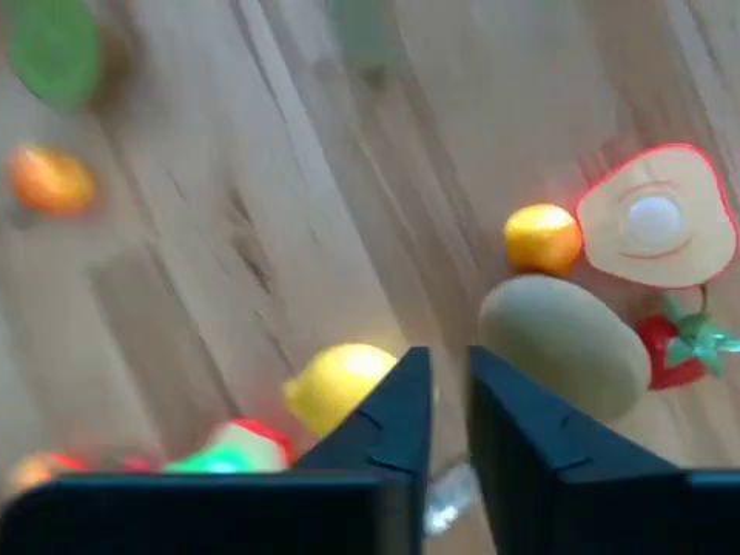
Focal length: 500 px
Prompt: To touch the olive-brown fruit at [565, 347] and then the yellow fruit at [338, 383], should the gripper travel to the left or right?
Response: Left

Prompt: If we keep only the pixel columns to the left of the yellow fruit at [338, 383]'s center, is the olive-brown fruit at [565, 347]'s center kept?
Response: No

